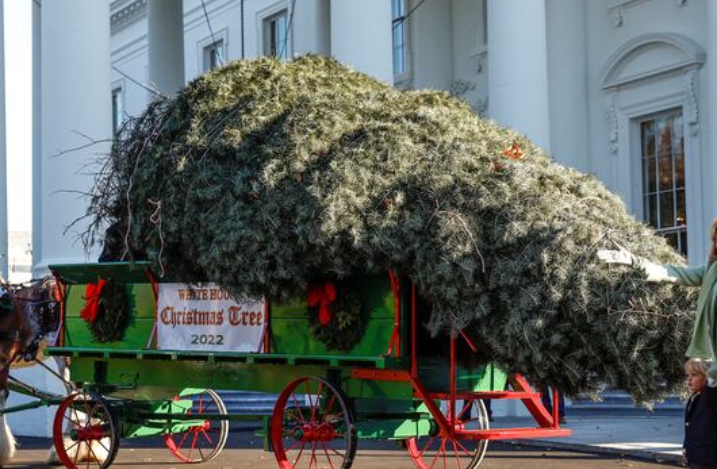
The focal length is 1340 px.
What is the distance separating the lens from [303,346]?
407 inches

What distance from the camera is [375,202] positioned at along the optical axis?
949cm

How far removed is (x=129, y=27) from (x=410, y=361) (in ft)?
112

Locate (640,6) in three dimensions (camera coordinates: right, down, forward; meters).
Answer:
(4.88, -3.96, 23.47)

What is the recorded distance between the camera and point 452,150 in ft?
31.5

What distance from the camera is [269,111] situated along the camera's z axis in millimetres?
10391

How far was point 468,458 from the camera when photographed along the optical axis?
1291 centimetres

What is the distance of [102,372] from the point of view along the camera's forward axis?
1223cm

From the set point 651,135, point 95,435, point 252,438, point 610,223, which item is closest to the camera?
point 610,223

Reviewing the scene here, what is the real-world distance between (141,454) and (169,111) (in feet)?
16.5

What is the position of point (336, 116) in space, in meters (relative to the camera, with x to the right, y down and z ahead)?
(-0.17, -0.88, 10.08)

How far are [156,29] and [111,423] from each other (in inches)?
788

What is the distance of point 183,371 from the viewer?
11.6 meters

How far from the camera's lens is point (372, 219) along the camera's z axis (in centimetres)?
936

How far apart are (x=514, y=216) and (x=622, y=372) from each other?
126 cm

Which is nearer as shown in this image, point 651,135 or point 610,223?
point 610,223

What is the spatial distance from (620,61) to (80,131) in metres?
10.2

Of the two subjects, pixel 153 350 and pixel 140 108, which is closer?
pixel 153 350

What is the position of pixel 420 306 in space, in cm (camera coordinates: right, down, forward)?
(46, 53, 995)

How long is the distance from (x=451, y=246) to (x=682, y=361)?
1680 millimetres

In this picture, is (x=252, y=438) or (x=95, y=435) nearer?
(x=95, y=435)

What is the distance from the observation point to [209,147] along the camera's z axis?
10387 millimetres

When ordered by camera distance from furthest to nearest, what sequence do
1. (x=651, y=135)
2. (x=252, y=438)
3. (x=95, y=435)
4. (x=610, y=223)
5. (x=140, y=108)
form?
(x=140, y=108) → (x=651, y=135) → (x=252, y=438) → (x=95, y=435) → (x=610, y=223)
